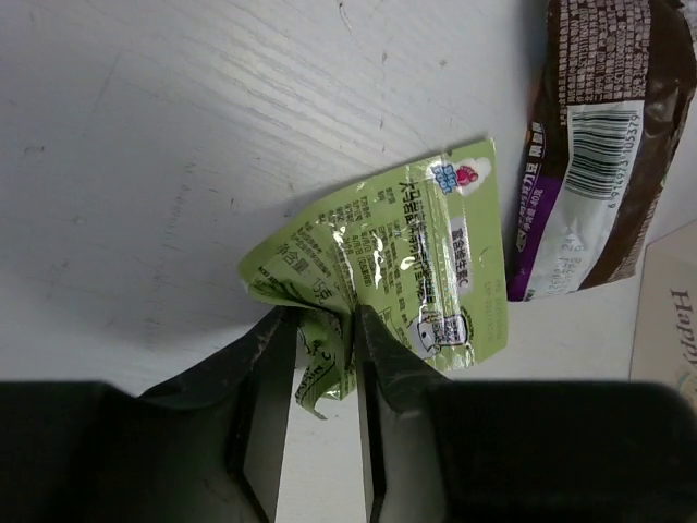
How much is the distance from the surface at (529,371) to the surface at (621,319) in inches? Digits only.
2.4

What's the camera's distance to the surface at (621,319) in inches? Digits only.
9.0

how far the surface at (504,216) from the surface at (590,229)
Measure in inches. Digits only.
1.2

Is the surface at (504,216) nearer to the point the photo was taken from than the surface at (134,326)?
no

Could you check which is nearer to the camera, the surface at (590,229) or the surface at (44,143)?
surface at (44,143)

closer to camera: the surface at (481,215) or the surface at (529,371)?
surface at (481,215)

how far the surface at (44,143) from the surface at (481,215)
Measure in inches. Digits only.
5.3

